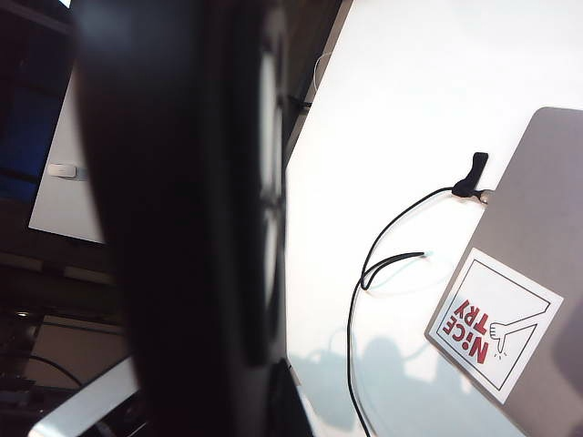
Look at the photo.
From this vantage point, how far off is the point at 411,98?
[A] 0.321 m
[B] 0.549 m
[B] 0.549 m
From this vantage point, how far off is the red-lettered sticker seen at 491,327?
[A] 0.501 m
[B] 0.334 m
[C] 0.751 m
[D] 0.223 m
[B] 0.334 m
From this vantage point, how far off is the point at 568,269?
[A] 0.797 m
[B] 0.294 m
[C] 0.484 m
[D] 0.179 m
[B] 0.294 m
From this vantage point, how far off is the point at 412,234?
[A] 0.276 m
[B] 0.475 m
[B] 0.475 m
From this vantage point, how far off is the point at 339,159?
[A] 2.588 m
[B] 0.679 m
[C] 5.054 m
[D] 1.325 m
[B] 0.679 m
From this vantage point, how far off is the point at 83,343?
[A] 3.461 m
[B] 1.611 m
[A] 3.461 m
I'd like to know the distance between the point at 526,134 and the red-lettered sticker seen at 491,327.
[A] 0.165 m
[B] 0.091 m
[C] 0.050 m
[A] 0.165 m
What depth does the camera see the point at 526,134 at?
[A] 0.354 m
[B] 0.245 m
[A] 0.354 m
